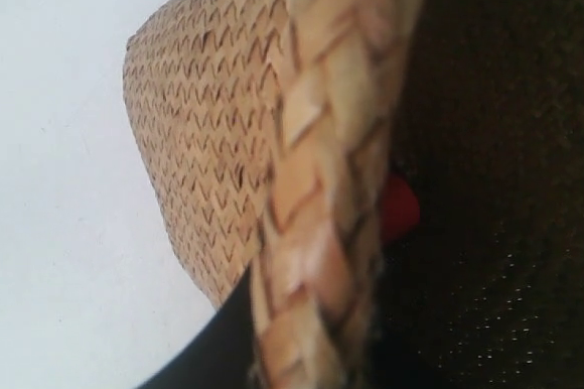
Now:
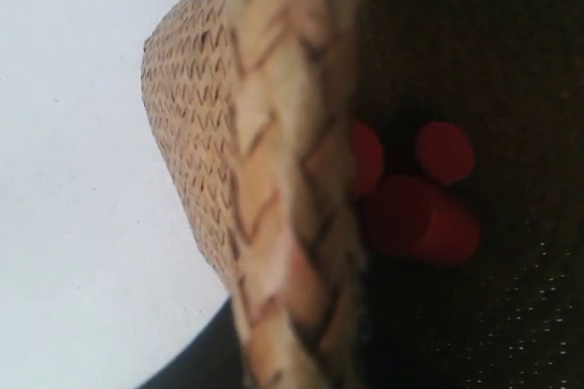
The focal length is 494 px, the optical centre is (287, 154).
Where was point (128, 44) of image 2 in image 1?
[119, 71]
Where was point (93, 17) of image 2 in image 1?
[84, 42]
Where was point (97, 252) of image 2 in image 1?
[79, 286]
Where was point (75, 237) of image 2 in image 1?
[56, 270]
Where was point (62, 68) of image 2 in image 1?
[51, 93]
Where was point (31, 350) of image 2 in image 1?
[7, 388]
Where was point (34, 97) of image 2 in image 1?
[20, 123]
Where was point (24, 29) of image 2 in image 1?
[12, 53]
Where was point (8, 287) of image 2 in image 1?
out of view
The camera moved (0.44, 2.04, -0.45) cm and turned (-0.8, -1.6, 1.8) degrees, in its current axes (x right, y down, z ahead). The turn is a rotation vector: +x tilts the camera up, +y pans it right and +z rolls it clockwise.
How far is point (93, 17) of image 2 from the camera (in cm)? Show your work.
Match in image 1: (84, 42)
Lens distortion: small
Without the rotation = (84, 42) rotated by (0.8, 1.6, -1.8) degrees = (96, 42)
Shift in y = 42 - 17 = 25 px
Pixels from centre = 42 - 154 = -112 px
Depth = (focal length × move down - pixels from centre × move ahead) / shift = (494 × 2.04 - (-112) × (-0.45)) / 25 = (1007.76 - 50.4) / 25 = 957.36 / 25 = 38.3 cm
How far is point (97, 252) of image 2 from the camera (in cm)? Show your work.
Match in image 1: (79, 286)
Lens distortion: small
Without the rotation = (79, 286) rotated by (0.8, 1.6, -1.8) degrees = (100, 283)
Shift in y = 283 - 252 = 31 px
Pixels from centre = 283 - 154 = 129 px
Depth = (focal length × move down - pixels from centre × move ahead) / shift = (494 × 2.04 - 129 × (-0.45)) / 31 = (1007.76 - (-58.05)) / 31 = 1065.81 / 31 = 34.4 cm
